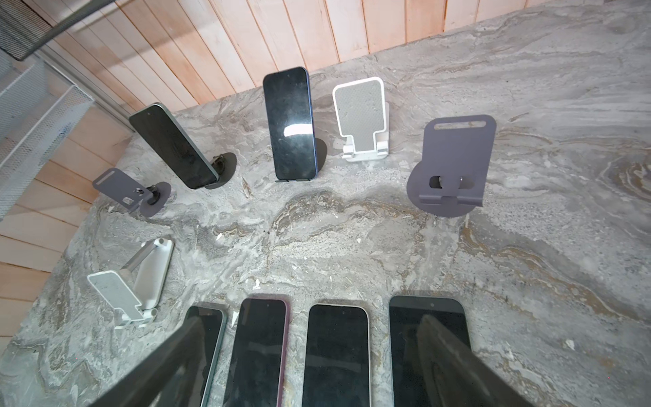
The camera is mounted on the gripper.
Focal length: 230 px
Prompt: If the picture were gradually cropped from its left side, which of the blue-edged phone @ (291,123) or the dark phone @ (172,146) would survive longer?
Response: the blue-edged phone

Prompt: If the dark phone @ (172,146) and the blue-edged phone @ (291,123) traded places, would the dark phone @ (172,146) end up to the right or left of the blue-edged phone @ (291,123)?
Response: right

